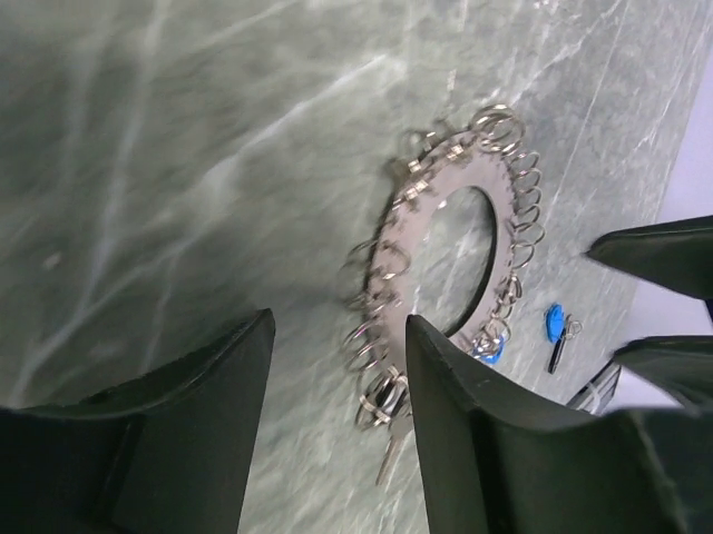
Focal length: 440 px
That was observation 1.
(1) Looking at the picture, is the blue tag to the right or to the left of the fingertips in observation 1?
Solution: Right.
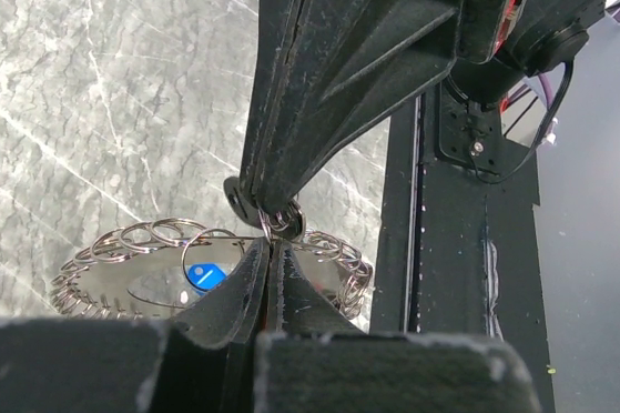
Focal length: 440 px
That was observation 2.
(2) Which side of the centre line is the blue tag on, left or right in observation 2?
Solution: Left.
